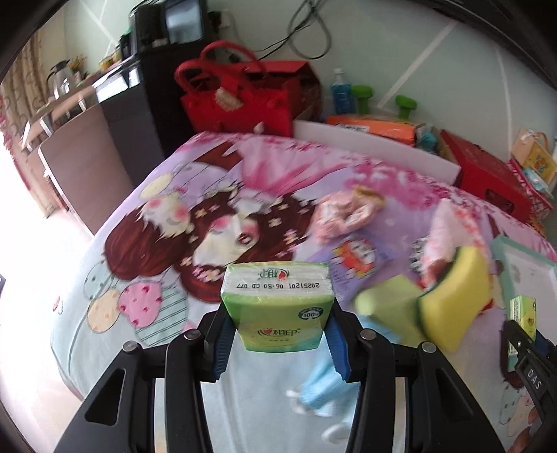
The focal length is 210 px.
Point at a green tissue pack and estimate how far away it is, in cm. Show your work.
Location: (277, 307)
Endpoints: (225, 308), (332, 306)
Apparent size = sqrt((332 - 225)**2 + (308 - 306)**2) = 107 px
Physical size ~ 4.8 cm
Depth = focal length * physical size / apparent size = 210 * 4.8 / 107 = 9.4 cm
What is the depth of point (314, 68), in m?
0.542
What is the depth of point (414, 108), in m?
0.474
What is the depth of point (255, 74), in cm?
39.1
